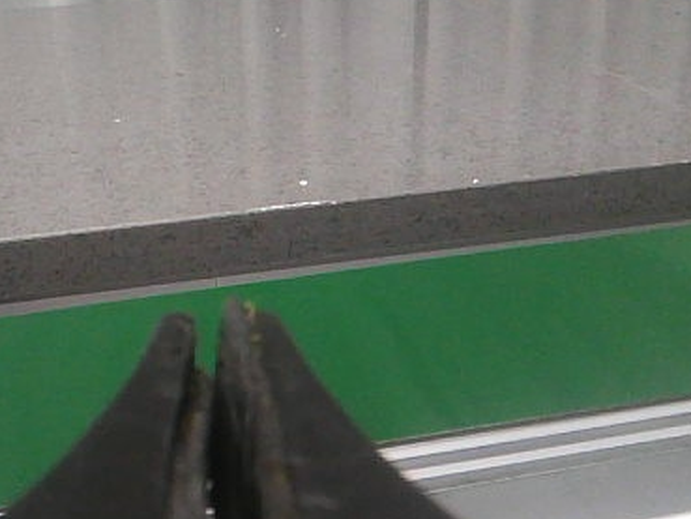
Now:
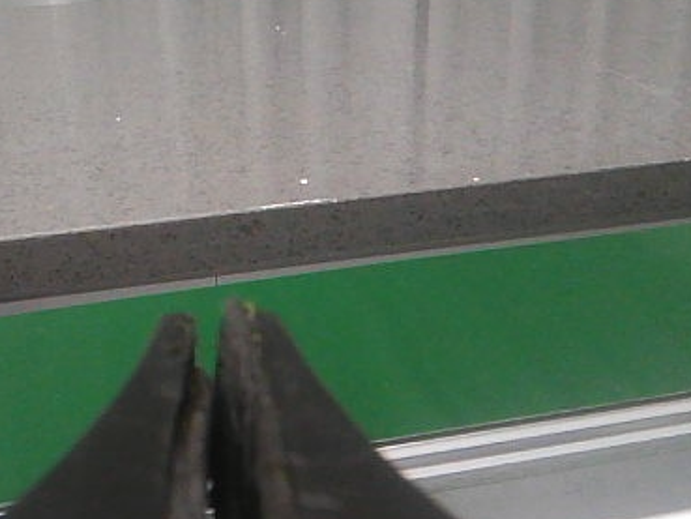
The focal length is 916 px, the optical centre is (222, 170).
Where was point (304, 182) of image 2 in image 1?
[303, 184]
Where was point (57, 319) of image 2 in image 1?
[56, 320]
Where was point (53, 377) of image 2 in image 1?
[52, 378]
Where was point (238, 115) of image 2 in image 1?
[238, 116]
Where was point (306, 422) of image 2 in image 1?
on the gripper
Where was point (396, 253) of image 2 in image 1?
[395, 255]
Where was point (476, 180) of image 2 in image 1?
[475, 182]
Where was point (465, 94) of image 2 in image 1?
[464, 96]
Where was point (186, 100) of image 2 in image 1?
[186, 101]
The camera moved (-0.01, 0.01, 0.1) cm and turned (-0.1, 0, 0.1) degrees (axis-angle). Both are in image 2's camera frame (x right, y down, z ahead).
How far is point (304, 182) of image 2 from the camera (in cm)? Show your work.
Match in image 1: (303, 184)
Lens distortion: small
Without the rotation = (303, 184) rotated by (0.1, 0, -0.1) degrees = (303, 182)
Parallax in x = 303 - 304 = -1 px, too small to triangulate
Estimated depth ≈ 60.2 cm
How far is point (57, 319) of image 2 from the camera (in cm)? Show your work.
Match in image 1: (56, 320)
Lens distortion: small
Without the rotation = (56, 320) rotated by (0.1, 0, -0.1) degrees = (56, 319)
Parallax in x = 56 - 57 = -1 px, too small to triangulate
Estimated depth ≈ 50.2 cm
